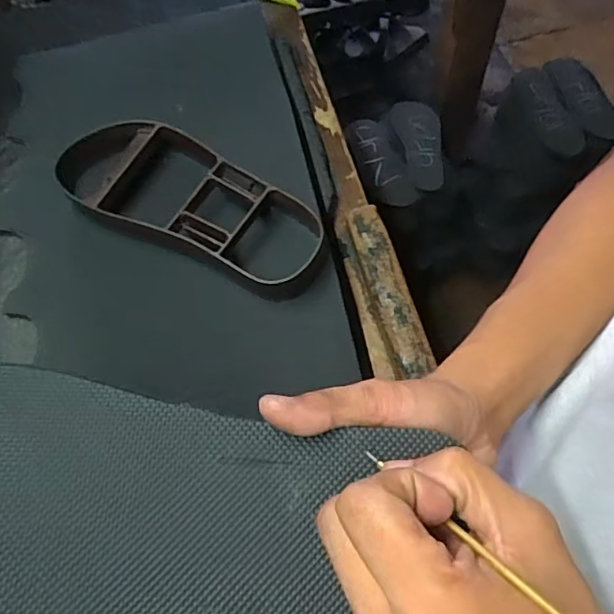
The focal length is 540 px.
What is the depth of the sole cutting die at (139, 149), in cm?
53.4
